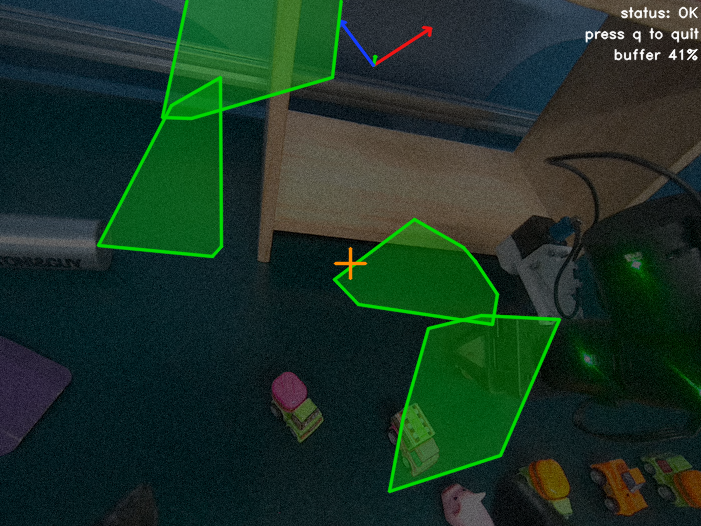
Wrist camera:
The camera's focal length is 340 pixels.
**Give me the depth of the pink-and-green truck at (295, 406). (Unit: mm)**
The pink-and-green truck at (295, 406) sits about 266 mm away.

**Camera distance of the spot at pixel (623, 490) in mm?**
Estimated at 318 mm.

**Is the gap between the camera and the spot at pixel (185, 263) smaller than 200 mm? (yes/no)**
No

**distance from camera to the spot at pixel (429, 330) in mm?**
The camera is 396 mm from the spot at pixel (429, 330).

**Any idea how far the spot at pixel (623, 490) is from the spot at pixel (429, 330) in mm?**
220 mm

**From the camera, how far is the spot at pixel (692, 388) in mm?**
It's about 195 mm away.

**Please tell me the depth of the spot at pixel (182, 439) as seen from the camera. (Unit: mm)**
About 252 mm from the camera.

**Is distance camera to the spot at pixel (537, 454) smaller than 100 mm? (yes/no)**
No

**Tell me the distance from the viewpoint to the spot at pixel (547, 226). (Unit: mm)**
Roughly 315 mm.

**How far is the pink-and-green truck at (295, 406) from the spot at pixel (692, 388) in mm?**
Approximately 247 mm.

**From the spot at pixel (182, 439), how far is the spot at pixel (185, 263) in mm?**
About 171 mm apart.

